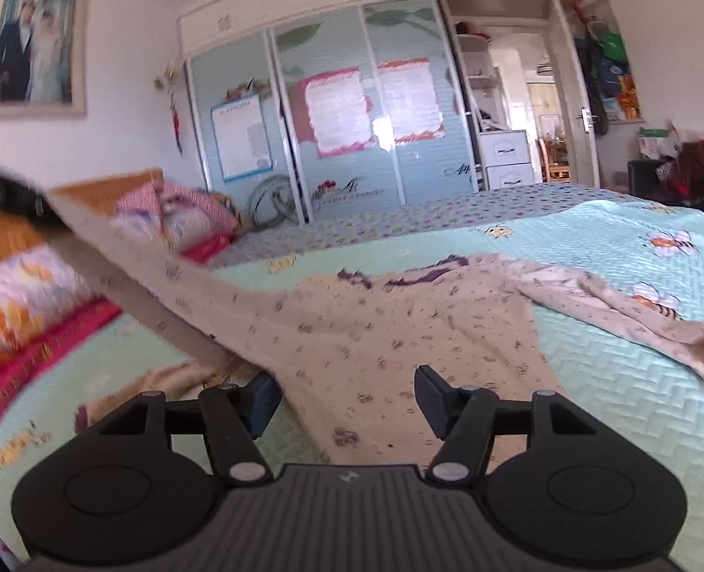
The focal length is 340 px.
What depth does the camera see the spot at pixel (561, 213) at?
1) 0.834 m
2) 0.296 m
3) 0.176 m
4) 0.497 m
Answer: 1
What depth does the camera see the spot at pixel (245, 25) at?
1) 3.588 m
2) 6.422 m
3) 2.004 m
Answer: 3
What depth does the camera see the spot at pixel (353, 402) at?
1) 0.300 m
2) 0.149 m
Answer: 1
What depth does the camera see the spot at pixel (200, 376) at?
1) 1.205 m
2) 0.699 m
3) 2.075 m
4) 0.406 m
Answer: 4
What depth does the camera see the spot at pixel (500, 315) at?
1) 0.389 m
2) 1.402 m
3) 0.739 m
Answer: 1
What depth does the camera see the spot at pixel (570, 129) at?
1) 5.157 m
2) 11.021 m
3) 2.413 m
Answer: 3
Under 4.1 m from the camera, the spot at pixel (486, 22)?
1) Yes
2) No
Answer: 1
